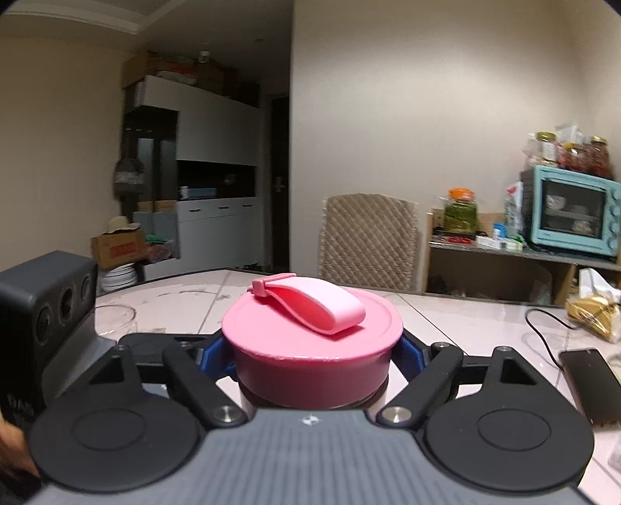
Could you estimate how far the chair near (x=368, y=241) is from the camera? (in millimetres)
That's 1235 mm.
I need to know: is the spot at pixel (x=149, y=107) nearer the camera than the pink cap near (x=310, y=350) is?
No
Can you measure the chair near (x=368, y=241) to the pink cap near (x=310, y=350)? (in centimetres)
The distance is about 116.2 cm.
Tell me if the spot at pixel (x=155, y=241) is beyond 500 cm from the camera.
No
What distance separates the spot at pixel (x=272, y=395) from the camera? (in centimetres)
Roughly 11.0 cm from the viewpoint.
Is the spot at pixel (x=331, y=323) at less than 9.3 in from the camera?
Yes
